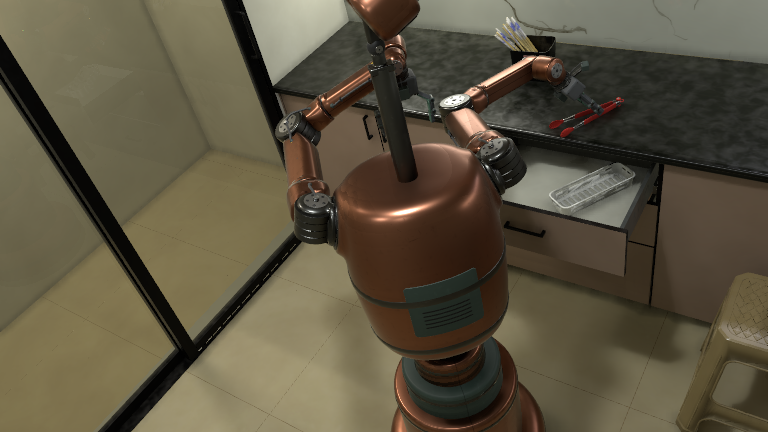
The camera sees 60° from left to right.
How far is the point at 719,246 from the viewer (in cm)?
221.5

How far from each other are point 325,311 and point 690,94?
1.70 meters

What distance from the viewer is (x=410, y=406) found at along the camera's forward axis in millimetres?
1997

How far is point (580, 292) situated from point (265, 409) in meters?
1.37

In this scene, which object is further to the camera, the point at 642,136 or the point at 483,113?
the point at 483,113

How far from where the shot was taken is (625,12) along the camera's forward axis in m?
2.49

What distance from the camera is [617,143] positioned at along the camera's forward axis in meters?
2.17

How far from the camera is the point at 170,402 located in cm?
277.8

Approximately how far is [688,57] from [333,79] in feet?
4.57

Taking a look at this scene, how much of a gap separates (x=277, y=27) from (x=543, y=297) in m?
1.61

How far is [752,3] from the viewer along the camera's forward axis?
2230 mm

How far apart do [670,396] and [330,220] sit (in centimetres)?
150.1

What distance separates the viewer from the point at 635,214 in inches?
83.87

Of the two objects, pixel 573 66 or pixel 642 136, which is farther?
pixel 573 66

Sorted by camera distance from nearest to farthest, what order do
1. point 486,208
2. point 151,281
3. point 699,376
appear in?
point 486,208 → point 699,376 → point 151,281

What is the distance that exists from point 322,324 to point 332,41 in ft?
4.29

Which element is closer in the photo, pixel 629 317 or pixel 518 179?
pixel 518 179

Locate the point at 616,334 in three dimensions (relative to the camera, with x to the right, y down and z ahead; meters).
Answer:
(0.900, 0.459, 2.591)

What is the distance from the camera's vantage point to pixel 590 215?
222.2 cm

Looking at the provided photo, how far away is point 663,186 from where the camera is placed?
7.149 ft

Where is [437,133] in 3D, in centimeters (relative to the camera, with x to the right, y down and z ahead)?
(20.6, -31.8, 258.4)

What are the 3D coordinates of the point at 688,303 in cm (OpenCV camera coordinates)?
(111.8, 32.1, 245.9)

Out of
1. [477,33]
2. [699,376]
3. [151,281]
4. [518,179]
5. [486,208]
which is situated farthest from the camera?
[477,33]
